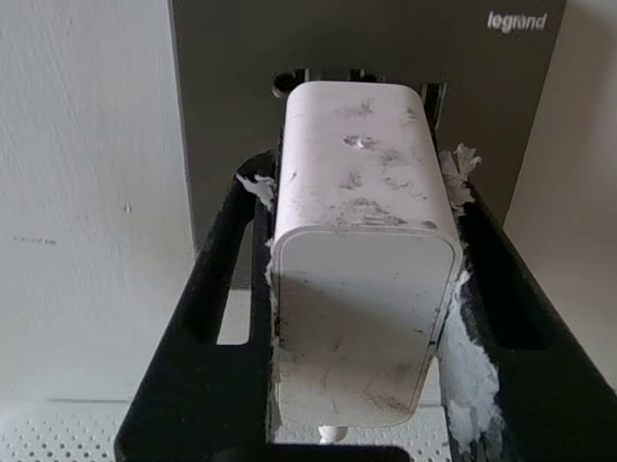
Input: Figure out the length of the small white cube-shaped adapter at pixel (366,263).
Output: Around 6.7 cm
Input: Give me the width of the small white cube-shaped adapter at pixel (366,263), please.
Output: Around 2.8 cm
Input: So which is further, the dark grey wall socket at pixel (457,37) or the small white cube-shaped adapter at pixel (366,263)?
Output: The dark grey wall socket
